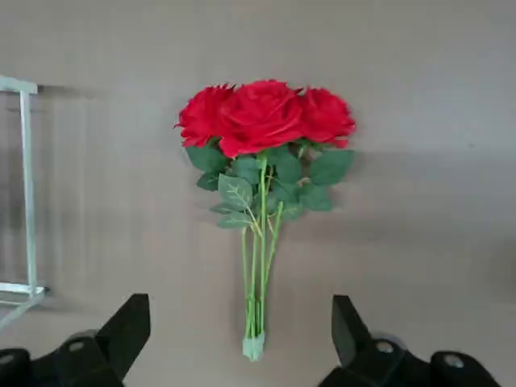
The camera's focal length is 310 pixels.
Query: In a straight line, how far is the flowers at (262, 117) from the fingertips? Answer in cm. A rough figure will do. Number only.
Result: 22
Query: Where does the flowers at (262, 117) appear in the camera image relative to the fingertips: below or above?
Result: above
